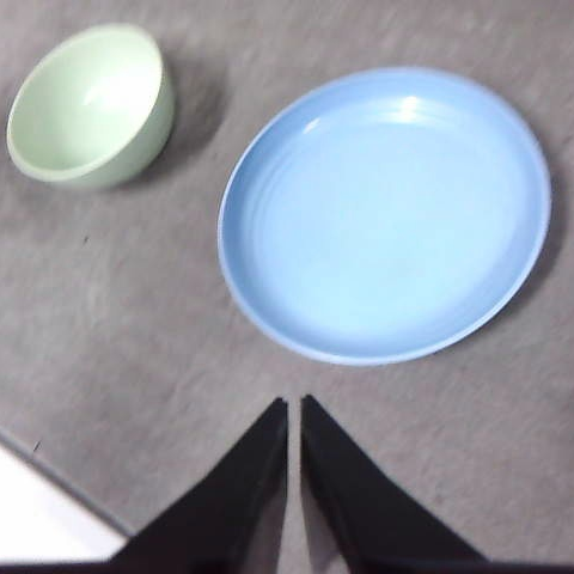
Input: To centre the green bowl at pixel (92, 110) by trimming the frame, which side should I trim, left or right?
Output: right
Input: Suppose another picture is butted against this photo's right edge. Is the blue plate at pixel (384, 215) nearer that shared border than the opposite edge?
Output: yes
